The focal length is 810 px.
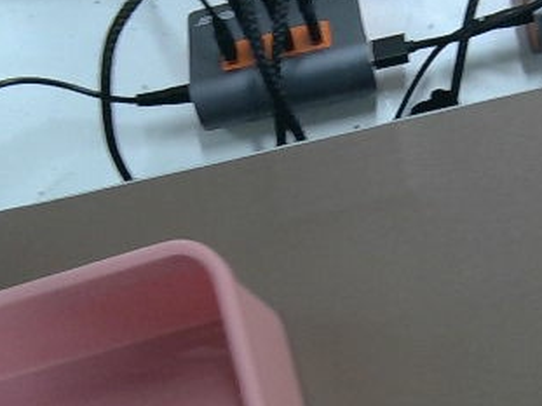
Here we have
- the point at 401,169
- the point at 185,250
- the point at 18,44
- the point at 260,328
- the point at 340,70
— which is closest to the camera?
the point at 185,250

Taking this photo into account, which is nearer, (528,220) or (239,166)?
(528,220)

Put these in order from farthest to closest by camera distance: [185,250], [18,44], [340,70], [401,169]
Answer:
1. [18,44]
2. [340,70]
3. [401,169]
4. [185,250]

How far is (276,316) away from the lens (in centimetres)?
30.6

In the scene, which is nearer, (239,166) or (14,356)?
(14,356)

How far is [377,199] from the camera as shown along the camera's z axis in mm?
313

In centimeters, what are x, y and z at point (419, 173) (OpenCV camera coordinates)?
(5.8, -1.2, 31.2)

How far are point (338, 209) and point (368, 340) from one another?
0.052 metres

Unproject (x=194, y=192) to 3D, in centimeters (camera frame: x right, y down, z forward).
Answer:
(-3.1, -0.4, 33.0)

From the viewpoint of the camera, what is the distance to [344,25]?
0.413 metres

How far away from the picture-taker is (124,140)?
0.459m

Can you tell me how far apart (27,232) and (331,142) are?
0.431 feet

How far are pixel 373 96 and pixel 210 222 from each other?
0.457 ft

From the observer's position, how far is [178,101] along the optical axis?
0.431 m

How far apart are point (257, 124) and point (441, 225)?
157 millimetres

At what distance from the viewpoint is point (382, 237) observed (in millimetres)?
310

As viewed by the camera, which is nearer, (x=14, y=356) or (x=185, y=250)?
(x=185, y=250)

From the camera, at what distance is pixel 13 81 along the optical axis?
1.582 feet

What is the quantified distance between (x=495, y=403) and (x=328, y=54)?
19.8cm

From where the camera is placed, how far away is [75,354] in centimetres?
32.3

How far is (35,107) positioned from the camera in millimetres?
477

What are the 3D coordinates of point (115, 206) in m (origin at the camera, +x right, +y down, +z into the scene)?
(-0.063, 0.002, 0.337)

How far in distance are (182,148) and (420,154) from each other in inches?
6.82
